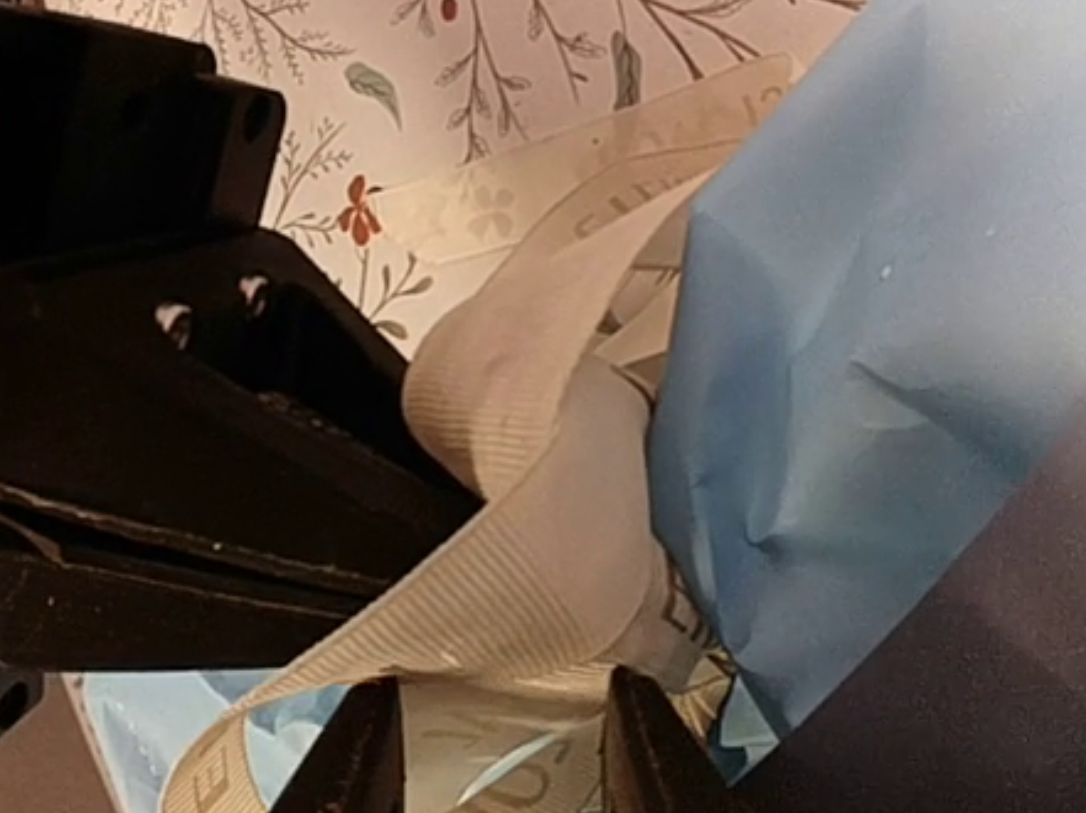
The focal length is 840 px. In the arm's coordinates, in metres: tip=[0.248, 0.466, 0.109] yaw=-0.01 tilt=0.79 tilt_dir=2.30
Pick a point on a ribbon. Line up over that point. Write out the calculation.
Ribbon: pixel (538, 489)
Spot straight below the gripper: (500, 716)
Gap right in the picture ≈ 0.012 m
Gap up in the picture ≈ 0.031 m
Picture right, in the arm's axes = (cos(yaw), sin(yaw)) = (cos(-0.01), sin(-0.01)) = (1.000, -0.010)
Picture up, in the arm's axes = (-sin(yaw), cos(yaw)) = (0.010, 1.000)
Move = gap right × picture right + gap up × picture up = 0.012 × (1.000, -0.010) + 0.031 × (0.010, 1.000) = (0.012, 0.031) m
Goal = tip + move = (0.248, 0.466) + (0.012, 0.031) = (0.260, 0.497) m
Length of the move = √(0.012² + 0.031²) = 0.033 m
Lined up before the move (within 0.02 m)? 0.033 ≥ 0.02, so no
